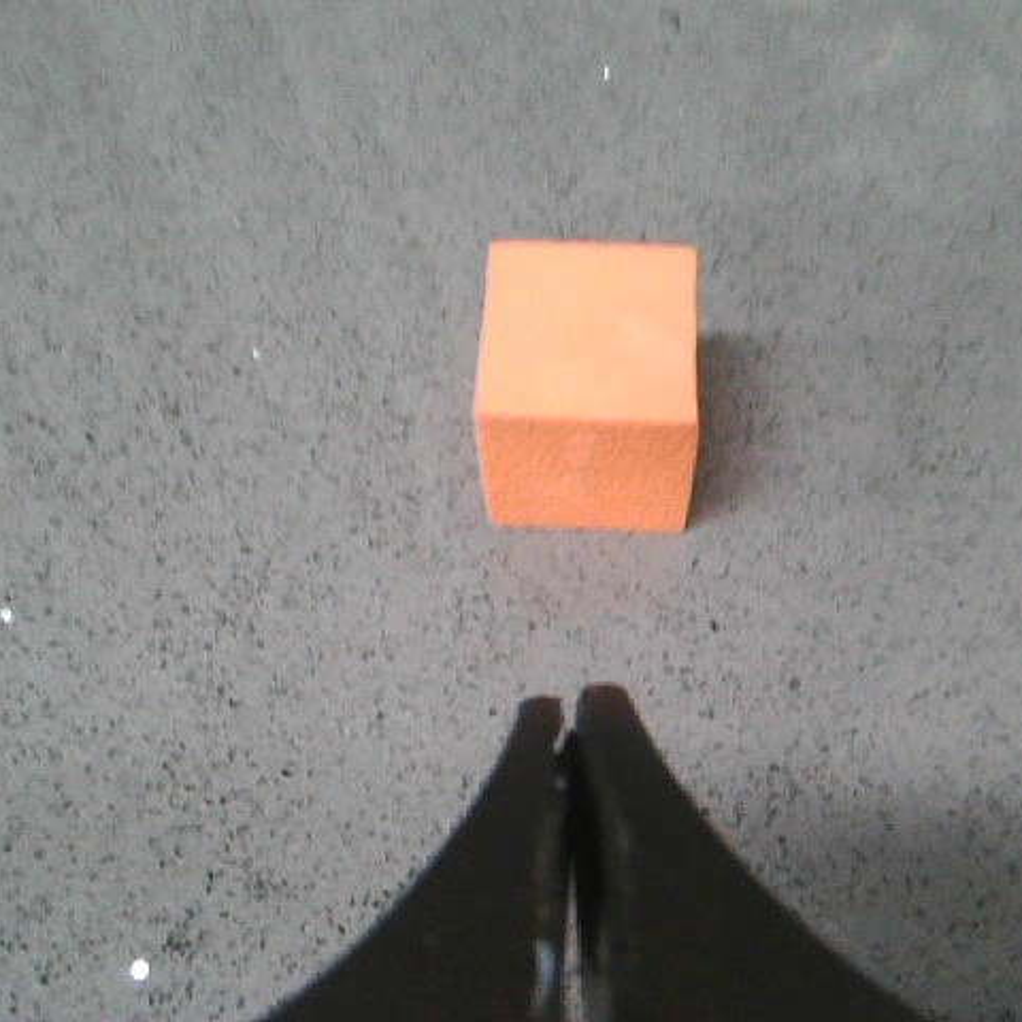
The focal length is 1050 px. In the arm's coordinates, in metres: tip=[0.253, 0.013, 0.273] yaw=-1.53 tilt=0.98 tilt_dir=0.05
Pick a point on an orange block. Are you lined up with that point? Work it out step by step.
Orange block: at (584, 403)
Going straight down, the gripper lands at: (607, 1018)
Gap right in the image ≈ -0.002 m
Gap up in the image ≈ 0.132 m
Image right, in the arm's axes = (cos(yaw), sin(yaw)) = (cos(-1.53), sin(-1.53)) = (0.041, -0.999)
Image up, in the arm's axes = (-sin(yaw), cos(yaw)) = (0.999, 0.041)
Move = gap right × image right + gap up × image up = -0.002 × (0.041, -0.999) + 0.132 × (0.999, 0.041) = (0.132, 0.007) m
New position = tip + move = (0.253, 0.013) + (0.132, 0.007) = (0.385, 0.020) m
Distance to move = √(0.132² + 0.007²) = 0.132 m
Lined up (within 0.02 m)? 0.132 ≥ 0.02, so no
